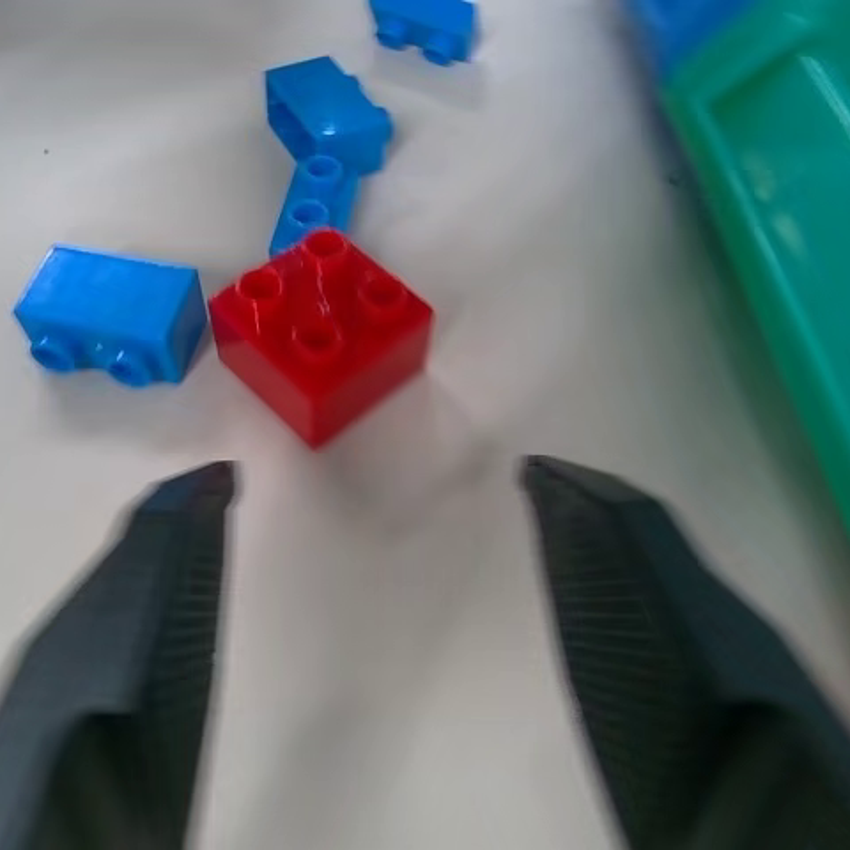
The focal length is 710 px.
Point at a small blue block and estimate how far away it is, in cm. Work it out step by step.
Position in the image: (128, 317)
Opposite edges: (19, 302), (201, 334)
Size in the image = sqrt((201 - 19)**2 + (334 - 302)**2) = 185 px
Actual size ~ 3.6 cm
Depth = focal length * actual size / size in the image = 710 * 3.6 / 185 = 13.8 cm
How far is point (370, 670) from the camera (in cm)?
11.6
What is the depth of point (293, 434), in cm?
14.5
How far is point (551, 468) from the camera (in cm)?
10.0
